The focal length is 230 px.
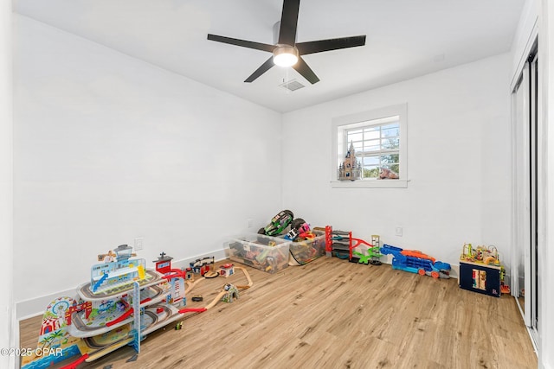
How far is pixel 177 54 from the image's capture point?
2619mm

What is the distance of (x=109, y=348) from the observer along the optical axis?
59.2 inches

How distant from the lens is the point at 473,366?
57.2 inches

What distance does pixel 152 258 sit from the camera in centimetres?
281

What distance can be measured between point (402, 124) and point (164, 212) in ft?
11.5

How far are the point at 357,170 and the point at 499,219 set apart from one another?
5.93 feet

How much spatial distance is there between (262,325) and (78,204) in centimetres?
215

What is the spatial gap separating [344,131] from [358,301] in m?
2.76

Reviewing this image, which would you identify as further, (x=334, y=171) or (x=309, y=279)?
(x=334, y=171)

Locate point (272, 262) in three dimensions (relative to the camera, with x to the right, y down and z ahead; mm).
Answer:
(-64, 1054, 3062)

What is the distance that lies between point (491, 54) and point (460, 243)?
2.24 metres

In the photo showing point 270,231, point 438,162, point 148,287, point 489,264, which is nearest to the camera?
point 148,287

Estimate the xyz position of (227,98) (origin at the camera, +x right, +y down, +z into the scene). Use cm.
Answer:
(-81, -141, 369)

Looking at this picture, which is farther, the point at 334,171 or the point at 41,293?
the point at 334,171

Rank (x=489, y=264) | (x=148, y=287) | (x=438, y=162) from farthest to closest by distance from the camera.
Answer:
(x=438, y=162), (x=489, y=264), (x=148, y=287)

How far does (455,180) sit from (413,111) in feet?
3.57

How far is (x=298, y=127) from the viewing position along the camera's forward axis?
14.8 feet

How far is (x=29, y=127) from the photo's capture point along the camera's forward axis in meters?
2.03

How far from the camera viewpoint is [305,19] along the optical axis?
2.02 m

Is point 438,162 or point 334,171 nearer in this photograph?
point 438,162

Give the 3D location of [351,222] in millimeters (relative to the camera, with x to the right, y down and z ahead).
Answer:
(1243, 632, 3756)

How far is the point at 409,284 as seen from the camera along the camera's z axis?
266cm

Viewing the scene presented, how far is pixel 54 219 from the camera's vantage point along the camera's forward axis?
215 centimetres
